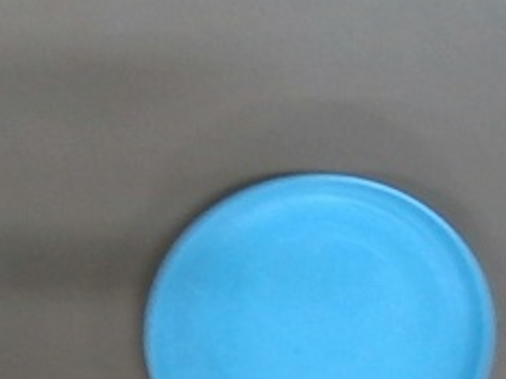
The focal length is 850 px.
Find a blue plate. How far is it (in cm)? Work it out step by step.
Location: (319, 336)
Edge pixels: (145, 333), (494, 333)
Span in the image = 494 − 145 = 349 px
True span ≈ 19.9 cm
Depth = focal length × true span ÷ span in the image = 850 × 19.9 ÷ 349 = 48.5 cm
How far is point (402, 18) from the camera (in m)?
0.45
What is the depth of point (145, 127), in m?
0.47
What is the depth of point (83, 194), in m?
0.48
